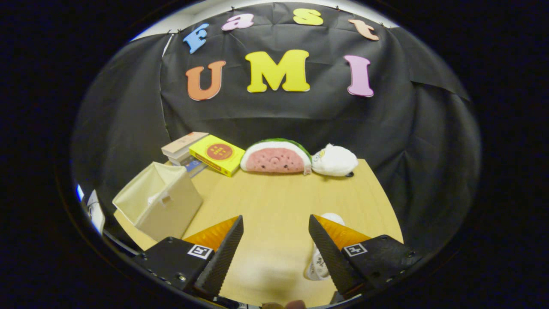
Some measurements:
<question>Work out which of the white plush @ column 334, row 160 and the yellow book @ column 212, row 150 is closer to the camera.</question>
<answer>the white plush</answer>
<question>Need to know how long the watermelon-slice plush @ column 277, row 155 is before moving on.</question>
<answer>0.261 meters</answer>
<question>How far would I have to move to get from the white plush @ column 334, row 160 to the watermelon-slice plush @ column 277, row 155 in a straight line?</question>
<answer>0.218 meters</answer>
